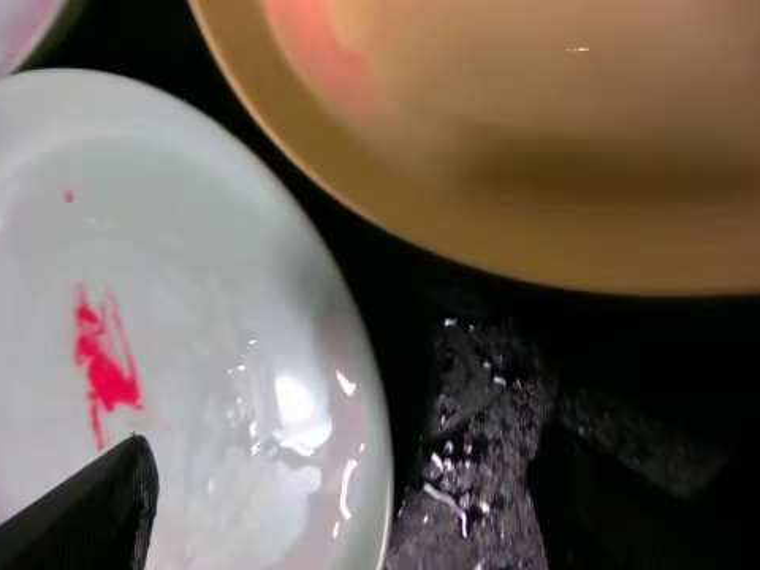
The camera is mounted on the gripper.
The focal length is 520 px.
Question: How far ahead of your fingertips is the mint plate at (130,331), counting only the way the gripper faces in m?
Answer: Approximately 0.059 m

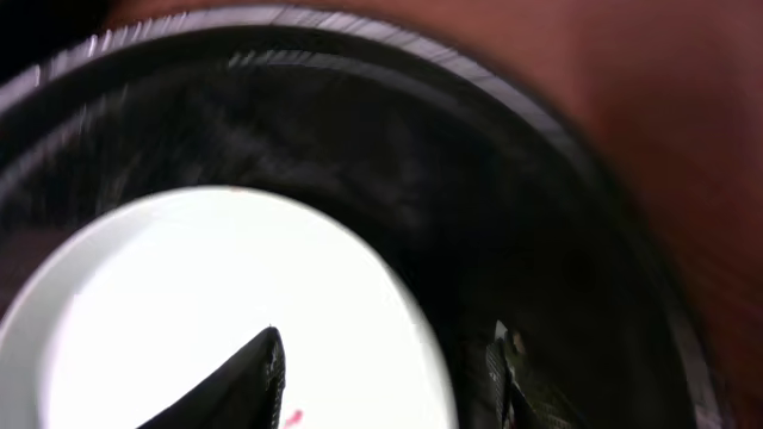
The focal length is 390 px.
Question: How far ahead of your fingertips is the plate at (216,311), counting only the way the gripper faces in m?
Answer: Approximately 0.058 m

